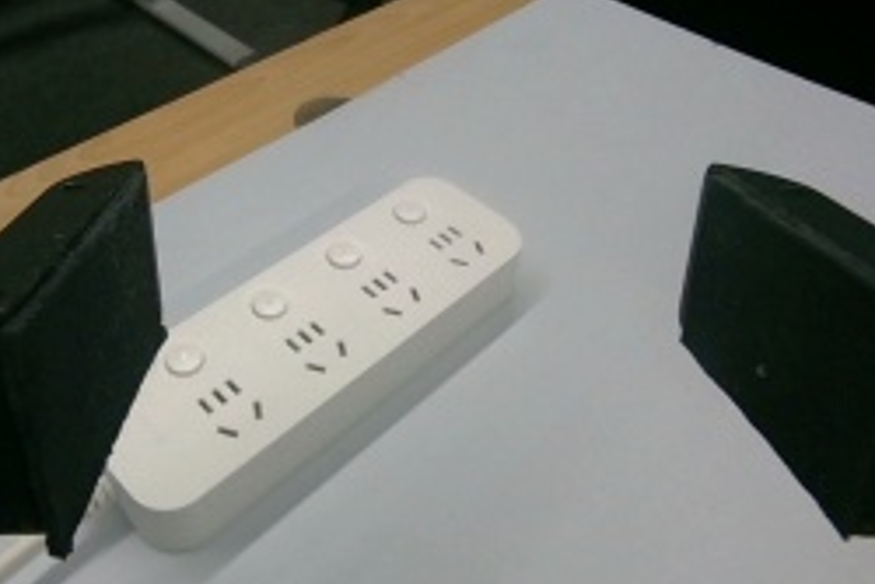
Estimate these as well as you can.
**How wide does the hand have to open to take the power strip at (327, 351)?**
Just about 7.3 cm.

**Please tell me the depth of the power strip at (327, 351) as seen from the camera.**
Estimated at 30.0 cm.

